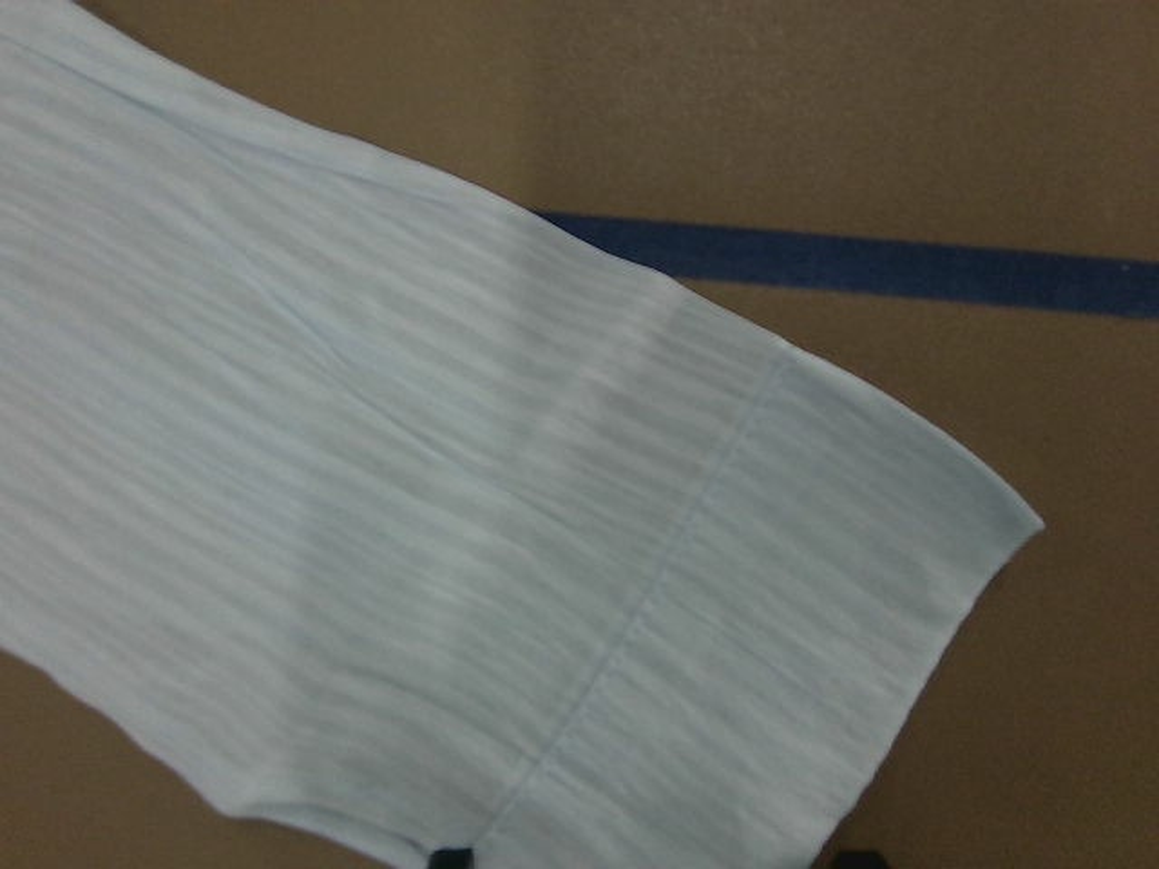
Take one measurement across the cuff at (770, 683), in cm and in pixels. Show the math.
True size ≈ 4.9 cm
Edge pixels: (644, 605), (884, 754)
Size in pixels = √((884 − 644)² + (754 − 605)²) = 282 px
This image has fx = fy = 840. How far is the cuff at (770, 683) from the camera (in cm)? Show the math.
Depth = focal length × true size ÷ size in pixels = 840 × 4.9 ÷ 282 = 14.6 cm
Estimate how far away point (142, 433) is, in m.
0.16
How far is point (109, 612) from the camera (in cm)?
16.0
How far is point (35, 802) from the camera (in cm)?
16.1
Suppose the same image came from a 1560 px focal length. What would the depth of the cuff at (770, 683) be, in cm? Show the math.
Depth = focal length × true size ÷ size in pixels = 1560 × 4.9 ÷ 282 = 27.1 cm
